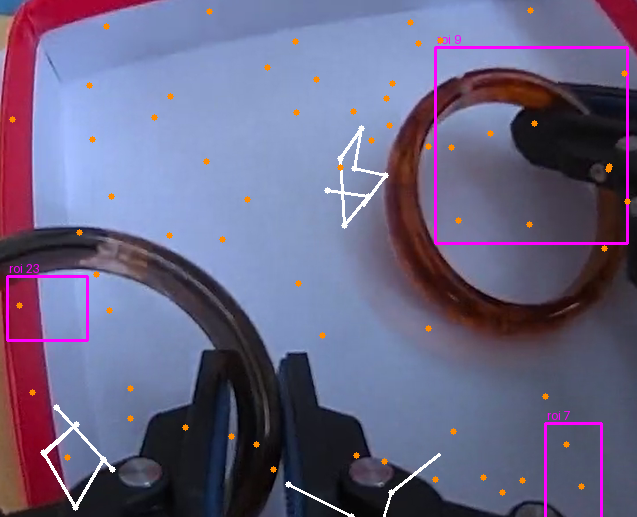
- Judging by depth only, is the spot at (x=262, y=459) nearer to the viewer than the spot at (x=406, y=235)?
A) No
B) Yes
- B
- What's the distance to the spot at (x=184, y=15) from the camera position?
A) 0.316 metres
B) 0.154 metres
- B
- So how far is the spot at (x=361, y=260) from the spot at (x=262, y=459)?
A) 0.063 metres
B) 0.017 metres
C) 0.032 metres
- A
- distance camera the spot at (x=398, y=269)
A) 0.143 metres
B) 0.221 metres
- A
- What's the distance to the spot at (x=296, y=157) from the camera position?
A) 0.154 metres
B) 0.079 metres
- A
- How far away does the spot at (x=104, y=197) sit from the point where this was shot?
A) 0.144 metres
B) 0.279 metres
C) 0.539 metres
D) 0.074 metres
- A
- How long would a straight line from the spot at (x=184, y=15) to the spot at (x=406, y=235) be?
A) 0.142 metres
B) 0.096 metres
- B
